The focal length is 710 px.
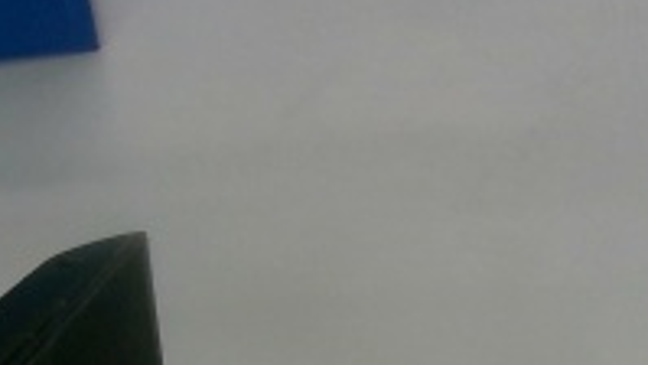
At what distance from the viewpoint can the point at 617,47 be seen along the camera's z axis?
0.749 ft

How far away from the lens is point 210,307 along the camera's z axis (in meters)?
0.268

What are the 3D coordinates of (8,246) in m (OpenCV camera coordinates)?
(-0.116, 0.024, 0.271)

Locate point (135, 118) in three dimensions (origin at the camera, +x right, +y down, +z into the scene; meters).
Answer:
(-0.065, -0.022, 0.254)

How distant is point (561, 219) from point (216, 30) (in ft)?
0.444

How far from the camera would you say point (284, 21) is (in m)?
0.240

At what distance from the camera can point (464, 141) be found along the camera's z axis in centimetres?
24.2

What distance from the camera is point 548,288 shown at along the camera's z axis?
0.250 meters

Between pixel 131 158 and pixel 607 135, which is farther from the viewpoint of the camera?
pixel 131 158

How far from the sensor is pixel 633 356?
252 millimetres

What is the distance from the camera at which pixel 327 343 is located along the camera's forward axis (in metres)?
0.266

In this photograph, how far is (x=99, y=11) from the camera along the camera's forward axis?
24.6 centimetres

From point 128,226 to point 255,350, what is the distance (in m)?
0.066

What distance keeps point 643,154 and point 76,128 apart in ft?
0.647

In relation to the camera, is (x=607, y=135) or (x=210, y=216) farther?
(x=210, y=216)

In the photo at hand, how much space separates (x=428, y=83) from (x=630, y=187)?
0.261ft

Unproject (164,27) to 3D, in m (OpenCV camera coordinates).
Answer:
(-0.052, -0.051, 0.245)

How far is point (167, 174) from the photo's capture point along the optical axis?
0.257 m

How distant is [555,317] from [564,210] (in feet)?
0.135

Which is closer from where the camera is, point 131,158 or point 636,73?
point 636,73

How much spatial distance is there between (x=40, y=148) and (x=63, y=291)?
0.196 metres
